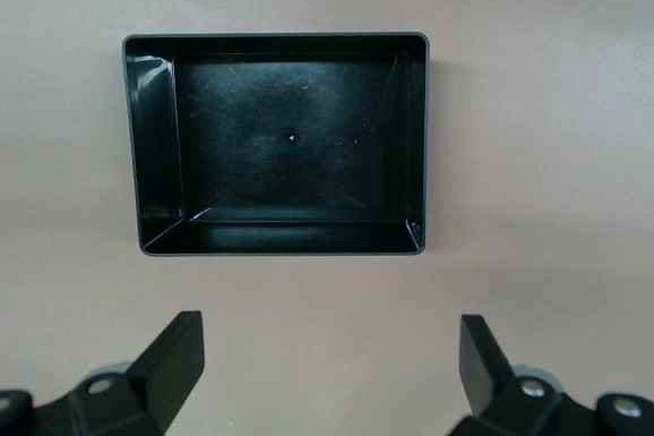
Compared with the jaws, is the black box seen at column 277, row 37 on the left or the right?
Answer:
Left
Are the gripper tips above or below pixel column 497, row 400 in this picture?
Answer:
Above
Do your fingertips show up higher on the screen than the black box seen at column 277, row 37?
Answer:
No
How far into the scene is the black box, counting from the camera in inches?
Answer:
18.4 inches
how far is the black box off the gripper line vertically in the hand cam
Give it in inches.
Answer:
Up: 6.3 inches
